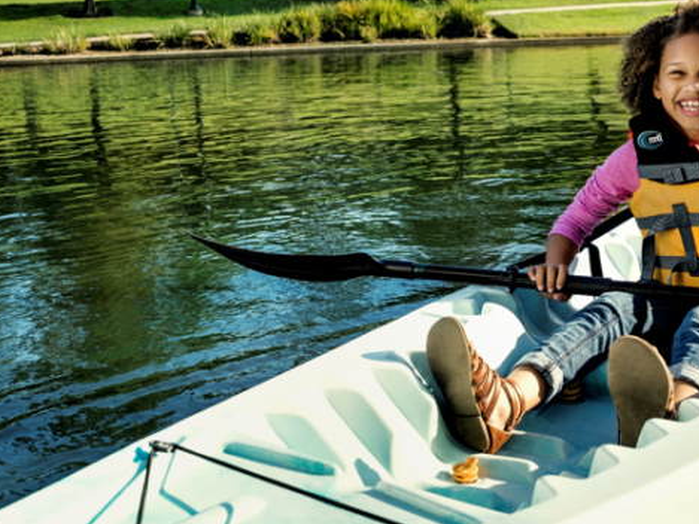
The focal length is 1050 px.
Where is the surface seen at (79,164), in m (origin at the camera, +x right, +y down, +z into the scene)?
(-2.95, -1.07, 11.32)

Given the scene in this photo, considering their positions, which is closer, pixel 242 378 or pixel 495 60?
pixel 242 378

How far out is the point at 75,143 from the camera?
12.8 meters

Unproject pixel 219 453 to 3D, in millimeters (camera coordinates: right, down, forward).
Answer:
(-392, 575, 3176)

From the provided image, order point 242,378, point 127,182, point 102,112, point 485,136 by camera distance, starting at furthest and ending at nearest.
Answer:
point 102,112 → point 485,136 → point 127,182 → point 242,378

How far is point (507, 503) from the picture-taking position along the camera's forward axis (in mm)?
3160

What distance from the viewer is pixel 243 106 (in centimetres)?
1624

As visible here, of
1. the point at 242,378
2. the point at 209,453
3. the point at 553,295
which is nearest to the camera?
the point at 209,453

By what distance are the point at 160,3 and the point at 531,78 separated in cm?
2105

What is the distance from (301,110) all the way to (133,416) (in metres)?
11.2

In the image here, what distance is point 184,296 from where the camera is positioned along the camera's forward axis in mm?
6430

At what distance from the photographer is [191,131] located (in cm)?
1363

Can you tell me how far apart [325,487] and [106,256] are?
4.71 m

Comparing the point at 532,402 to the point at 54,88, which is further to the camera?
the point at 54,88

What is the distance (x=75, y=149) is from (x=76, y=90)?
791cm

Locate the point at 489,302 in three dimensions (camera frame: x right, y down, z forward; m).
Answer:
(0.57, 0.17, 4.34)

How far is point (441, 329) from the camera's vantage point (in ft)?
11.1

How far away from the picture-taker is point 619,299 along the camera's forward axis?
153 inches

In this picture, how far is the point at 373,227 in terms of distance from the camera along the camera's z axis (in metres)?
8.13

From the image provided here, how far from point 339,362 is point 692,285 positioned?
1270mm

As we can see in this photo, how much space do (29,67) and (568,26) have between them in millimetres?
14941

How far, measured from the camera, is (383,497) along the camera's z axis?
3057mm
